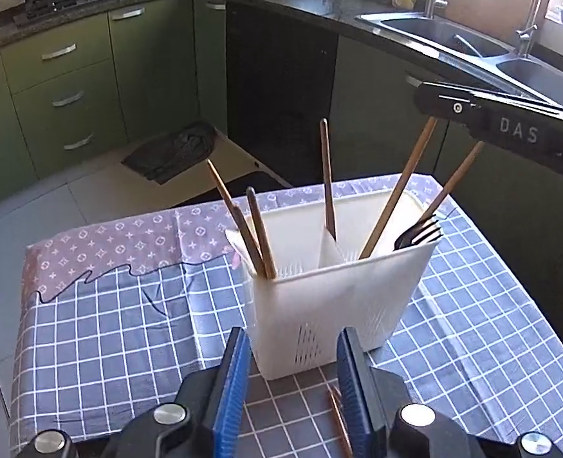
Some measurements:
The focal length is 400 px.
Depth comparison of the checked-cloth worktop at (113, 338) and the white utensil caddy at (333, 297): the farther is the checked-cloth worktop.
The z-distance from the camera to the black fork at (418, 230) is 288 millimetres.
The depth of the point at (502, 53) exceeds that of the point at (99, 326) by 633 millimetres.
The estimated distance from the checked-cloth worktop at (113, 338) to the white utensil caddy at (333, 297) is 243 millimetres.
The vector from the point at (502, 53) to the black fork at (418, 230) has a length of 1088 millimetres.
